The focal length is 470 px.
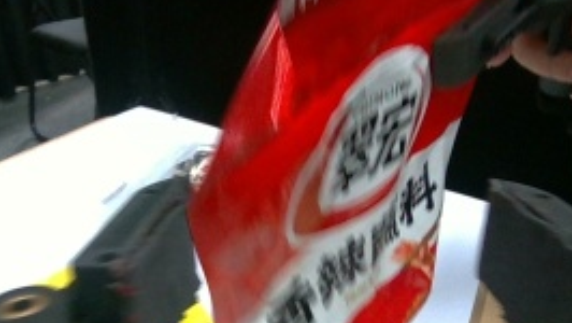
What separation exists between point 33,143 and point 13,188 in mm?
1624

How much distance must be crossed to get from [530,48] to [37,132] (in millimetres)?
2100

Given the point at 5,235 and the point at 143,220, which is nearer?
the point at 143,220

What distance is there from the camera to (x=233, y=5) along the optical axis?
1.21 metres

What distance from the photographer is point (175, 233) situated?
8.5cm

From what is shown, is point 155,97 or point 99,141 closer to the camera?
point 99,141

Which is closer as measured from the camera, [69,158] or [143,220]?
[143,220]

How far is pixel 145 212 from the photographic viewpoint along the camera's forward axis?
0.09 metres

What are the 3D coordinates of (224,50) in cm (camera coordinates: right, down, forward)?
(-16.2, -29.2, 127.2)

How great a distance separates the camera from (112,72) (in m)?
1.46

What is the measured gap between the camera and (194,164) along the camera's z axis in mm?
509

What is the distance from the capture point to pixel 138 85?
145.1 centimetres

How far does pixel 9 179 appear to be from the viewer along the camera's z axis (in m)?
0.49

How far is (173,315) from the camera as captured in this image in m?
0.08

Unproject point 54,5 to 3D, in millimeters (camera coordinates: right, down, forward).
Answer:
(-916, -615, 1916)

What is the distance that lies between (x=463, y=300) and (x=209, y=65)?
3.529 feet

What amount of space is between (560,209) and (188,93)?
1364mm

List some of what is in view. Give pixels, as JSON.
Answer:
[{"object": "red packet", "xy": [347, 186]}]
